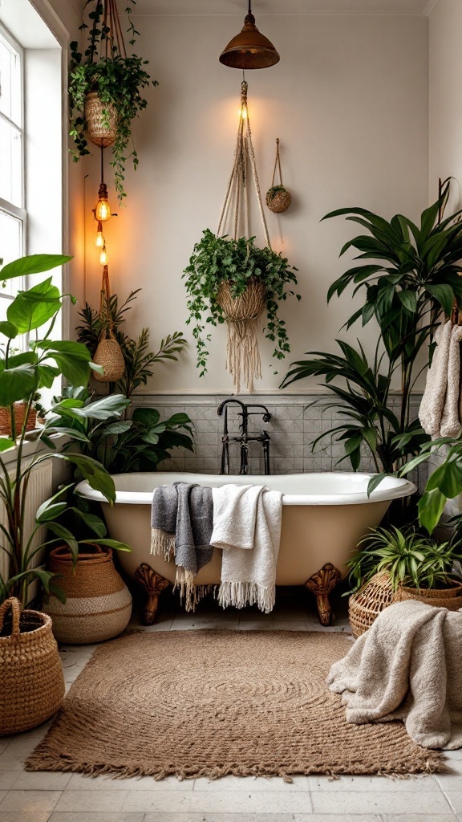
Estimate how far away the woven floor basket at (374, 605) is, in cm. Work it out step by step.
Opposite edges: (391, 579), (349, 621)
Actual size ≈ 25.6 cm
Size in the image = sqrt((391 - 349)^2 + (621 - 579)^2) = 59 px
Focal length ≈ 750 px
Depth = focal length * actual size / size in the image = 750 * 25.6 / 59 = 325.4 cm
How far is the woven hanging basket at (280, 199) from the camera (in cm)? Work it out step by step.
Opposite edges: (278, 185), (278, 214)
Actual size ≈ 16.2 cm
Size in the image = 214 - 185 = 29 px
Depth = focal length * actual size / size in the image = 750 * 16.2 / 29 = 419.0 cm
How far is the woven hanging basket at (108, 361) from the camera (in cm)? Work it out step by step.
Opposite edges: (111, 335), (111, 382)
Actual size ≈ 25.9 cm
Size in the image = 382 - 335 = 47 px
Depth = focal length * actual size / size in the image = 750 * 25.9 / 47 = 413.3 cm
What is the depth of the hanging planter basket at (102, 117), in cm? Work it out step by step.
Opposite edges: (96, 93), (100, 148)
Actual size ≈ 28.9 cm
Size in the image = sqrt((100 - 96)^2 + (148 - 93)^2) = 55 px
Depth = focal length * actual size / size in the image = 750 * 28.9 / 55 = 394.1 cm
